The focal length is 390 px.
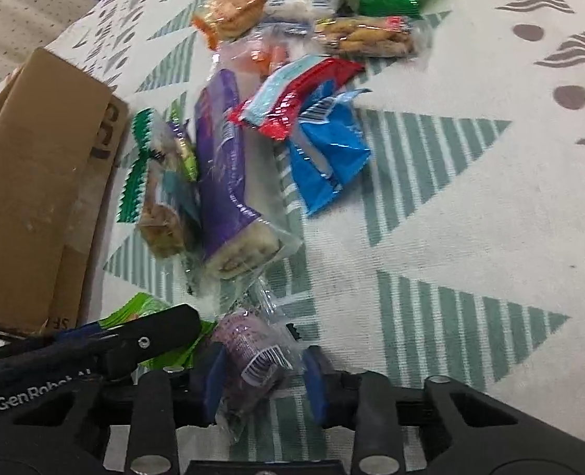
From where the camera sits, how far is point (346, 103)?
15.4 centimetres

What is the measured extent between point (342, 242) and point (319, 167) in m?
0.03

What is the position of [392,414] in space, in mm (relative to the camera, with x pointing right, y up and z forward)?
(22, -37, 74)

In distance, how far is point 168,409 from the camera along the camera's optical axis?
72mm

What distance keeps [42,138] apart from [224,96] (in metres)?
0.13

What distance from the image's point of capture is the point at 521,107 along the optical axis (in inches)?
5.39

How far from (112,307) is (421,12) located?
250mm

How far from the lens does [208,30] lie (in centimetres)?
25.9

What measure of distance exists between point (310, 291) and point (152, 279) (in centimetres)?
9.9

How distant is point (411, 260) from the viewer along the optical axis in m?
0.14

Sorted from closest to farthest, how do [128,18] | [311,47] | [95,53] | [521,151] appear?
[521,151]
[311,47]
[128,18]
[95,53]

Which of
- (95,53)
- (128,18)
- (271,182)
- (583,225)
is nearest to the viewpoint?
(583,225)

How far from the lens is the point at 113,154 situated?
0.864 ft

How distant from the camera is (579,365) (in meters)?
0.10

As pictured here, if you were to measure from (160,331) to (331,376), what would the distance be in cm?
7.5

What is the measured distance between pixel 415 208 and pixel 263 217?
2.46 inches

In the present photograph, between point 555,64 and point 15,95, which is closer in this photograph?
point 555,64

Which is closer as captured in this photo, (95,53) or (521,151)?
(521,151)

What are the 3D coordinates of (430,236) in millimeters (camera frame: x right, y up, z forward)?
(52, 1, 141)

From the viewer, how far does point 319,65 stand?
175 mm

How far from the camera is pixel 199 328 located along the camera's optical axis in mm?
161

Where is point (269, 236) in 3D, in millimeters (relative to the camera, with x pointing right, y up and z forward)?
(-10, 0, 163)

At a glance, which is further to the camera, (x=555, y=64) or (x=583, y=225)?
(x=555, y=64)
